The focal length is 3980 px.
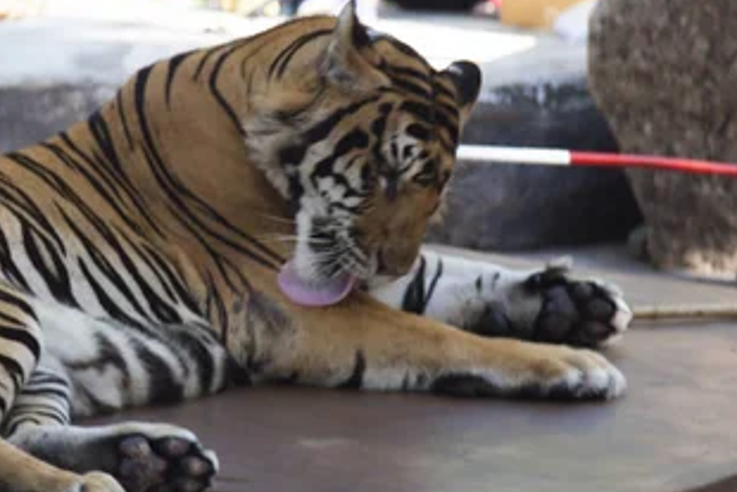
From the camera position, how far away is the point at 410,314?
669cm

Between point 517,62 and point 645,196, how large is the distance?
0.76m

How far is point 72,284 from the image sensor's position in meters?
6.46

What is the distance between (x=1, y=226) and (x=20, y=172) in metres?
0.28

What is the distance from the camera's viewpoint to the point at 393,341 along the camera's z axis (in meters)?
6.59

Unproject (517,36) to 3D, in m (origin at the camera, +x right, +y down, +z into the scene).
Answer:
(0.53, -0.74, 14.10)

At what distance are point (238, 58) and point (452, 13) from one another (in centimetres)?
863

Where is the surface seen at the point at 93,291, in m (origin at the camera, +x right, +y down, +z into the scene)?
(-0.45, 0.07, 6.46)

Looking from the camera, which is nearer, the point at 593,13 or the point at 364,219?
the point at 364,219

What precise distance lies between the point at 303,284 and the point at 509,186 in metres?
5.97

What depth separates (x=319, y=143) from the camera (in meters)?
6.43

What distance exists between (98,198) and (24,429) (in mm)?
1149

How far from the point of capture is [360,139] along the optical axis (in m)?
6.39

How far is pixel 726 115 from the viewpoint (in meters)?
12.1

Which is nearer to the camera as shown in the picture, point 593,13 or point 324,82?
point 324,82

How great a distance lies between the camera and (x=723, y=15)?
12.0m

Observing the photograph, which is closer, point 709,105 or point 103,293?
point 103,293

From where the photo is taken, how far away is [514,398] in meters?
6.56

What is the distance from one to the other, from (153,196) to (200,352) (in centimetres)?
37

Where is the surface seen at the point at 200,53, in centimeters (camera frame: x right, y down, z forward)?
(-29, -34, 696)

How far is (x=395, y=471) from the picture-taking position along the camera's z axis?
19.0 feet
